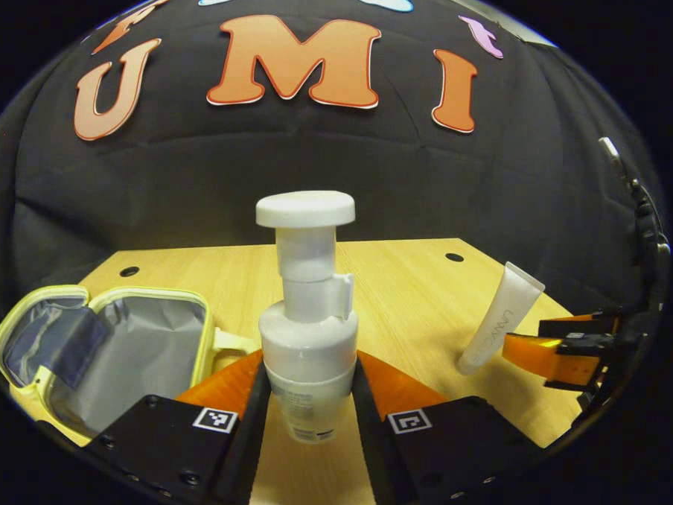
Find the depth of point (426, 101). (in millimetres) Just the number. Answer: 484
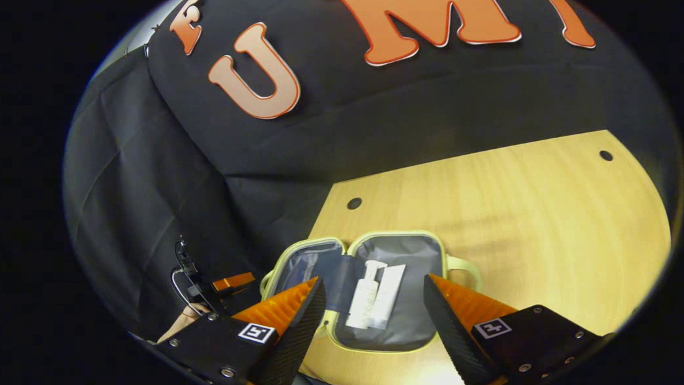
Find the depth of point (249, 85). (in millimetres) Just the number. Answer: 468
